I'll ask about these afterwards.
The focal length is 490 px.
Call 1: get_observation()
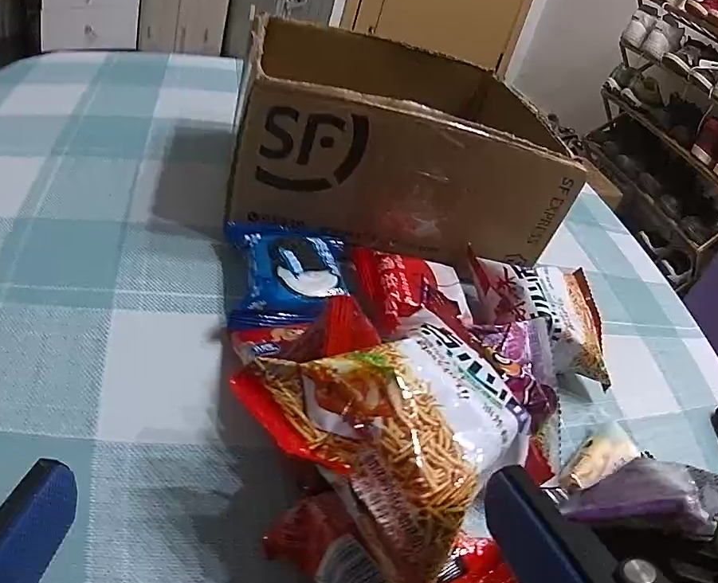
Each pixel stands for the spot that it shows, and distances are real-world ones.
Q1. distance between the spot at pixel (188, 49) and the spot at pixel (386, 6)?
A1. Approx. 1.07 m.

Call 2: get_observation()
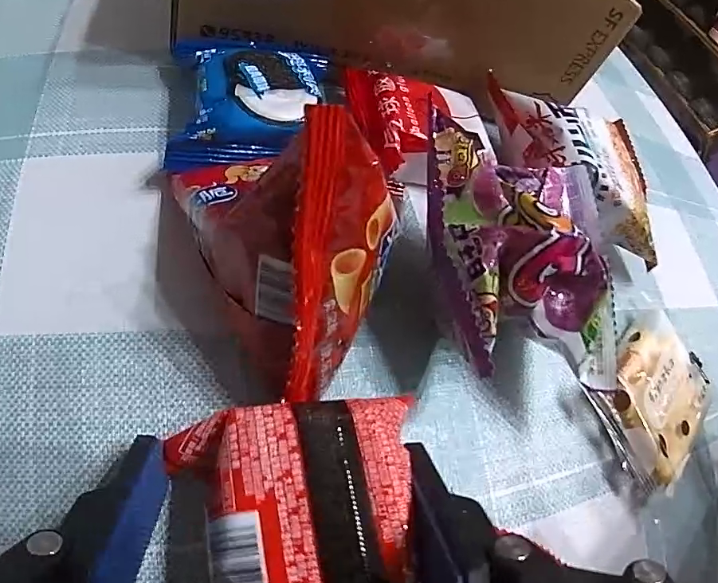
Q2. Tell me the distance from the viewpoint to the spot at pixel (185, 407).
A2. Approx. 0.13 m.

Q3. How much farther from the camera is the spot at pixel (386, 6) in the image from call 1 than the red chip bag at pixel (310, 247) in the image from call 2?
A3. 1.98 m.

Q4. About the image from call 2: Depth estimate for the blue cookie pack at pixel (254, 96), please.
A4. Approx. 0.16 m.

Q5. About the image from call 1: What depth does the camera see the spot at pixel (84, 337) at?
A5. Approx. 0.21 m.

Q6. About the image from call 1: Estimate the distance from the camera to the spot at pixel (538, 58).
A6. Approx. 2.34 m.

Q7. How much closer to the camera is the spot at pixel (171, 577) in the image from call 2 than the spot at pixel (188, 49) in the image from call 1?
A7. 1.41 m.

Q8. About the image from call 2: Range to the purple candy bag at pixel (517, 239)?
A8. Approx. 0.14 m.

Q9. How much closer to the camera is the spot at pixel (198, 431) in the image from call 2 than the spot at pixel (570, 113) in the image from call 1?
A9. 2.07 m.

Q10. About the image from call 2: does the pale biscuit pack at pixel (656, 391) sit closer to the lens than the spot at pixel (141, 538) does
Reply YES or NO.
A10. NO.

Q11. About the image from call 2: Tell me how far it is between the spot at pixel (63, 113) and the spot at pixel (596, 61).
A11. Approx. 0.25 m.

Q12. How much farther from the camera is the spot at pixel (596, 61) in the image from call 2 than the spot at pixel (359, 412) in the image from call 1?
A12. 0.08 m.

